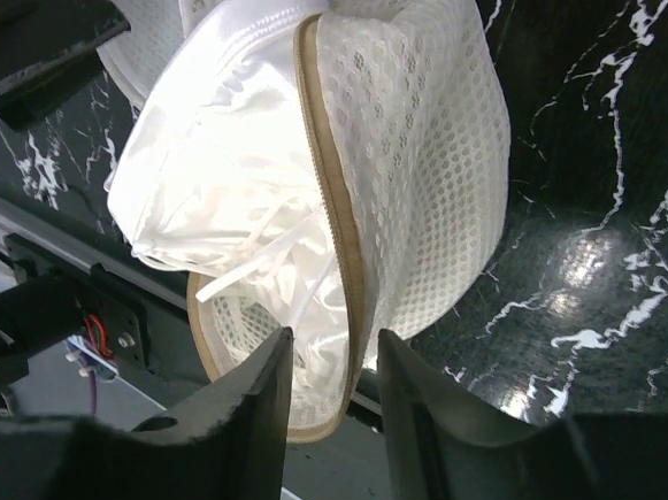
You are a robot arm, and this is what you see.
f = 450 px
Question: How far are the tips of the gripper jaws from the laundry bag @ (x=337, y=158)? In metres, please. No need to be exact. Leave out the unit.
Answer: 0.07

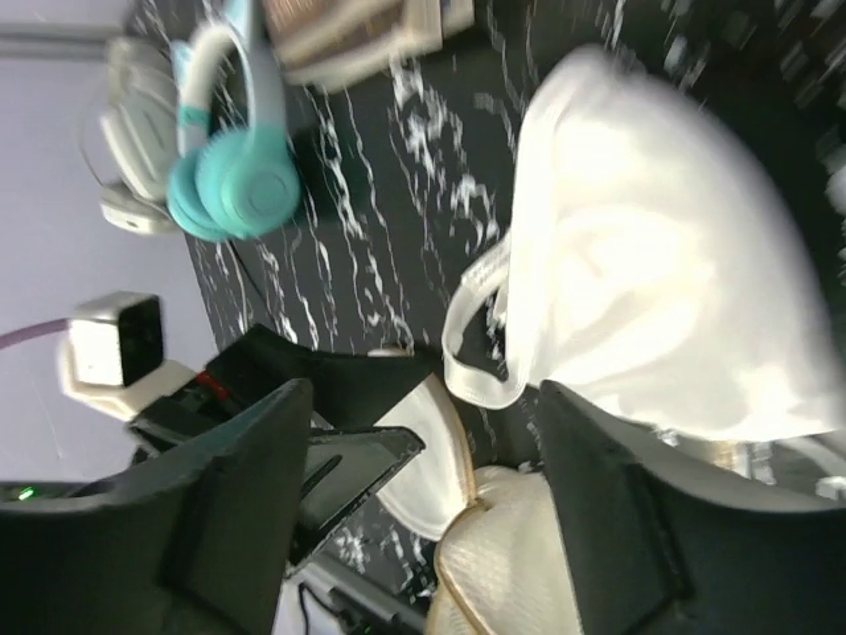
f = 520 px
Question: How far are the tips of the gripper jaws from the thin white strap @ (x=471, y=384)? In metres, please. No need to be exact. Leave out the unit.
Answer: 0.20

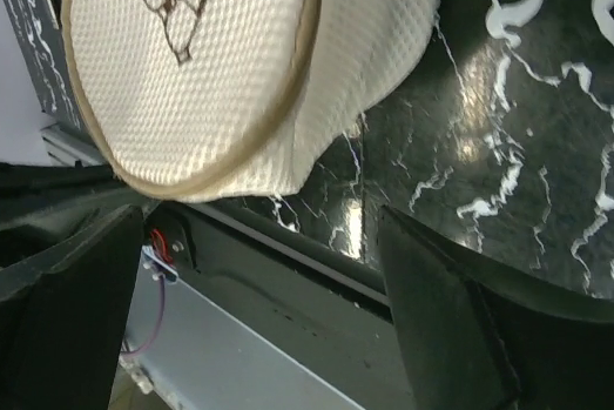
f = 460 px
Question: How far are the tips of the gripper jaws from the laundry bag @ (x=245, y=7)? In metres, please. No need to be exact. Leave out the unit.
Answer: 0.07

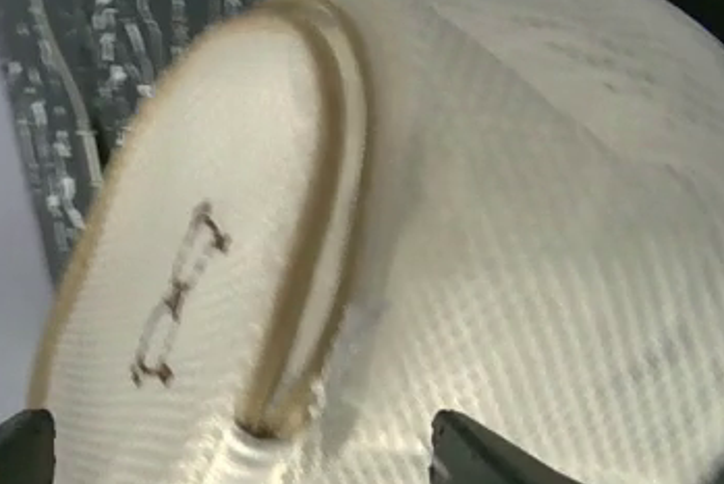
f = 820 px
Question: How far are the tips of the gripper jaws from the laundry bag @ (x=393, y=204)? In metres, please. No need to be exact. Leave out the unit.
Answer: 0.05

